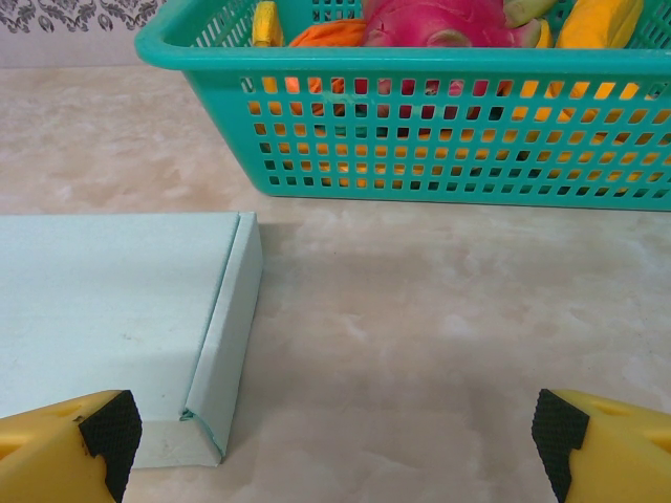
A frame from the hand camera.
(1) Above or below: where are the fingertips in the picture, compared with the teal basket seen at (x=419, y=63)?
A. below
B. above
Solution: A
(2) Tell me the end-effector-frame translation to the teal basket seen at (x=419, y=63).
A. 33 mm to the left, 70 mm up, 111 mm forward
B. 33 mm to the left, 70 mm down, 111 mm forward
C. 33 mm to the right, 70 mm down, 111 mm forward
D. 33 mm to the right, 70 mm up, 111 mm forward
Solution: D
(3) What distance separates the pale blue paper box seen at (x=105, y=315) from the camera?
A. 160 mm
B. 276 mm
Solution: A
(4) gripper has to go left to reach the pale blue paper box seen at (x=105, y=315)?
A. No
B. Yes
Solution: B
